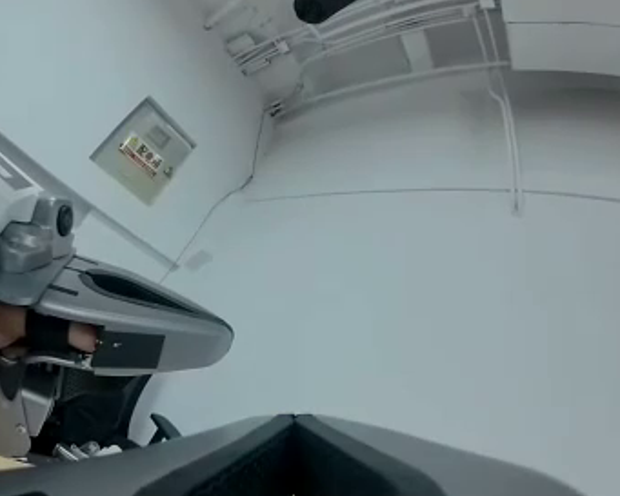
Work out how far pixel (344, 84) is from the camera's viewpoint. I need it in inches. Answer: about 78.7 inches
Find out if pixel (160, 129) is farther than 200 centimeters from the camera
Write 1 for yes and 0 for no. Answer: 0
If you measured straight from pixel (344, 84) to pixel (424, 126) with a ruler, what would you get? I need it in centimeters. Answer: about 84.2 centimeters
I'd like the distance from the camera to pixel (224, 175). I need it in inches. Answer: about 77.8 inches
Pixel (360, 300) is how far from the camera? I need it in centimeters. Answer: about 106.2 centimeters
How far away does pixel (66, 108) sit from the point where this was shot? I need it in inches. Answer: about 43.2 inches
